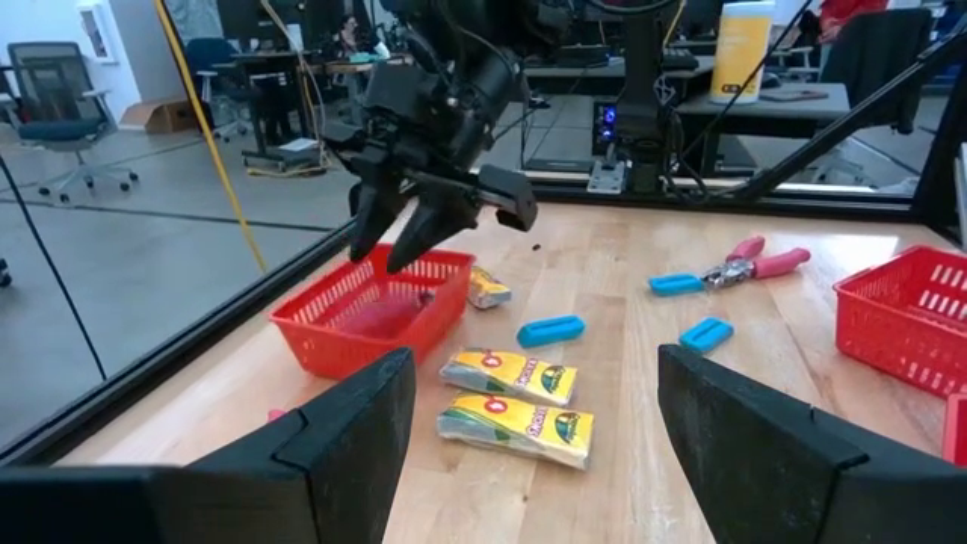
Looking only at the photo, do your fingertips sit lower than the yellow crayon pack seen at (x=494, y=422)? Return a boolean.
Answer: false
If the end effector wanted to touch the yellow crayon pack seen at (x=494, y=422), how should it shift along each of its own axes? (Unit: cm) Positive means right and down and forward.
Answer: -0.6, 13.1, 15.7
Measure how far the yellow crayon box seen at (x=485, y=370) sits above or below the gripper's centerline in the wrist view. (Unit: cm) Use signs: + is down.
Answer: 12.7
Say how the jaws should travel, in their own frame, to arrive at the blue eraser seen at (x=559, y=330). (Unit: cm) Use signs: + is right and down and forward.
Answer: 5.0, 12.8, 27.9
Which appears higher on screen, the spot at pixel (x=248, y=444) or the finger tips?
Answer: the finger tips
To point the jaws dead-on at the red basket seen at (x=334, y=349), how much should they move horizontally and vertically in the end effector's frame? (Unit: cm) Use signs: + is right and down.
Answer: -12.1, 11.4
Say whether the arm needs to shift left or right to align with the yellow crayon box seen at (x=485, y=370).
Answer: left
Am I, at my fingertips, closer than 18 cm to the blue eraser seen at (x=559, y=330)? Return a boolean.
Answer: false
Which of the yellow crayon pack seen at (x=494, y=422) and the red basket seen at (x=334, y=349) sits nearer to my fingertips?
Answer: yellow crayon pack
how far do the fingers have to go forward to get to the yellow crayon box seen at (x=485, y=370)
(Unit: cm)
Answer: 21.1
